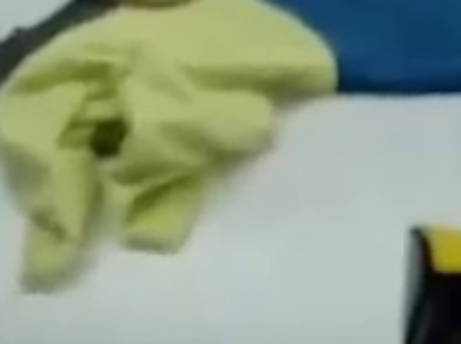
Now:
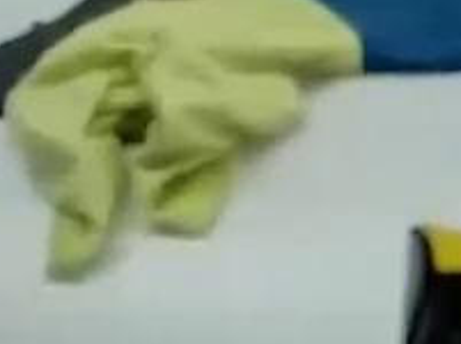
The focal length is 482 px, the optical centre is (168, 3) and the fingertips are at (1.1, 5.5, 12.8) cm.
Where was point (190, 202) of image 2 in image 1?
[161, 217]
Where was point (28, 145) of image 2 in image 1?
[4, 154]
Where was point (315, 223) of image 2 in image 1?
[285, 241]
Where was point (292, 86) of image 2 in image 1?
[266, 104]
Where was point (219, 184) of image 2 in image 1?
[190, 200]
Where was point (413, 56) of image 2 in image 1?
[390, 76]
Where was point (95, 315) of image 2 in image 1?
[72, 324]
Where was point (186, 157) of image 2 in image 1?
[159, 172]
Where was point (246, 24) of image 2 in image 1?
[223, 39]
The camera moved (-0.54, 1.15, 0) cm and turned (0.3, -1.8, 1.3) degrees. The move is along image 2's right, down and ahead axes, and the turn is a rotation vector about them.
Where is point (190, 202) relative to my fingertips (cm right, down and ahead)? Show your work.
Match in image 1: (161, 217)
Lens distortion: too large to triangulate
Depth ≈ 26.3 cm
Right of the camera ≈ 1.3 cm
Down from the camera ≈ 11.6 cm
Offset = (right, down, depth) - fingertips = (1.3, 11.6, 26.3) - (1.1, 5.5, 12.8) = (0.2, 6.1, 13.5) cm
Is that point where the fingertips would close? no
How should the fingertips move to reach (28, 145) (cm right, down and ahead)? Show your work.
Match in image 1: (4, 154)
Lens distortion: too large to triangulate
Depth ≈ 31.7 cm
Right of the camera ≈ -9.8 cm
Down from the camera ≈ 9.9 cm
Offset = (right, down, depth) - fingertips = (-9.8, 9.9, 31.7) - (1.1, 5.5, 12.8) = (-10.9, 4.4, 18.9) cm
Is that point where the fingertips would close? no
